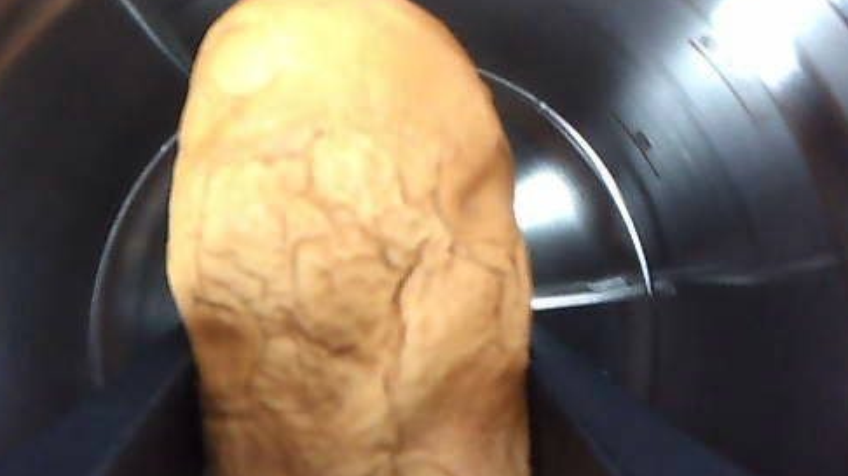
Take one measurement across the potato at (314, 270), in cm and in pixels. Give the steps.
Physical size ≈ 4.6 cm
Edges: (168, 270), (529, 270)
Size in pixels = 529 - 168 = 361 px
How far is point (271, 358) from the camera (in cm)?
9.1
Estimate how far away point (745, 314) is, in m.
0.132
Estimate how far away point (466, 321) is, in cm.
9.2
